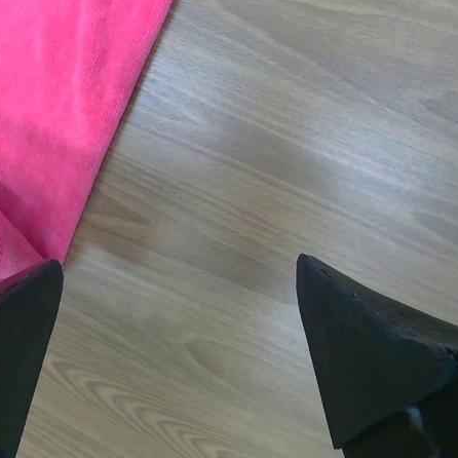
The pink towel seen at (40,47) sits 19.3 centimetres from the gripper's fingertips.
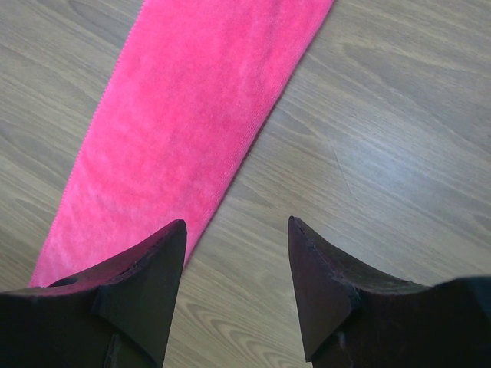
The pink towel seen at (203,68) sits 16.9 centimetres from the gripper's fingertips.
